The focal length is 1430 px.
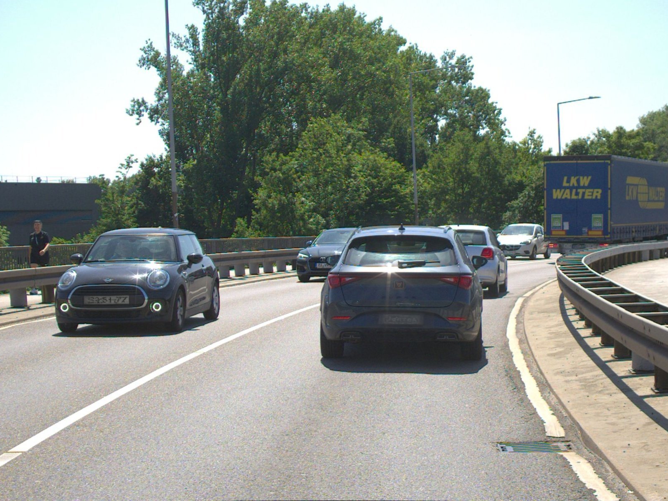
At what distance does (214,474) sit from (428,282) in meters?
5.87

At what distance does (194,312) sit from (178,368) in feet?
16.9

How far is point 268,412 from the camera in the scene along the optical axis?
11.4m

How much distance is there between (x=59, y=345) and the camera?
57.2ft

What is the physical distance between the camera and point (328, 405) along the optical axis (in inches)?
464

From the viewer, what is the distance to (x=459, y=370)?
14.5 m

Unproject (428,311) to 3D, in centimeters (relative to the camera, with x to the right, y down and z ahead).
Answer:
(94, 60, 1412)

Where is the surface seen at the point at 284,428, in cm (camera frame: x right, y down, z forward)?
(-36, 130, 1051)

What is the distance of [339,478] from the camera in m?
8.47

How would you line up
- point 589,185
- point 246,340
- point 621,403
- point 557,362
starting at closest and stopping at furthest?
point 621,403 < point 557,362 < point 246,340 < point 589,185

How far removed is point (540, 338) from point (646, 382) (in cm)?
550

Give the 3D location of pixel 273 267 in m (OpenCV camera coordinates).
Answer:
(-1.69, 0.47, 39.73)

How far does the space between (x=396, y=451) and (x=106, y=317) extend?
10632mm

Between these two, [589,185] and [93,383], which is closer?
[93,383]

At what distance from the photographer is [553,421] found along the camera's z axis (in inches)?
420

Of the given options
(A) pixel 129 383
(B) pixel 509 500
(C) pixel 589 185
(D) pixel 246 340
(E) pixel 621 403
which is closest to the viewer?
(B) pixel 509 500

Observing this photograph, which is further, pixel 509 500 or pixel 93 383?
pixel 93 383

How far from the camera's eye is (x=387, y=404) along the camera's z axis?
38.9 feet

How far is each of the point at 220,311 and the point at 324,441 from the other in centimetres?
1383

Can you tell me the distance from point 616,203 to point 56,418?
143ft

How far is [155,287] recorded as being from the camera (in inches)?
769

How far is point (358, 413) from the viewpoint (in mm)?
11441

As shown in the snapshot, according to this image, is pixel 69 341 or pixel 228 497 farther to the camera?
pixel 69 341
